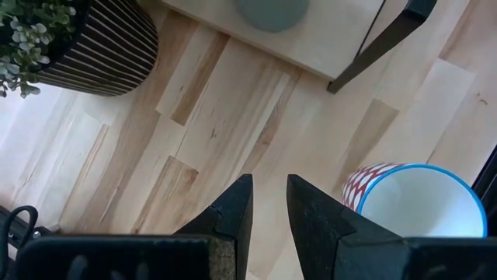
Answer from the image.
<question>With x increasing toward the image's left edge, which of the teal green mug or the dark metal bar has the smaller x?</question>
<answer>The dark metal bar.</answer>
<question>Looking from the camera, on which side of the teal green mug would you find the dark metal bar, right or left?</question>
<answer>Right.</answer>
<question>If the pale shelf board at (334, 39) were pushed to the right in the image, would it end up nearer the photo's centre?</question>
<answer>No.</answer>
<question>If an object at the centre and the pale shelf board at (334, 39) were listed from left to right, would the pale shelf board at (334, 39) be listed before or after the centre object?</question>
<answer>After.</answer>
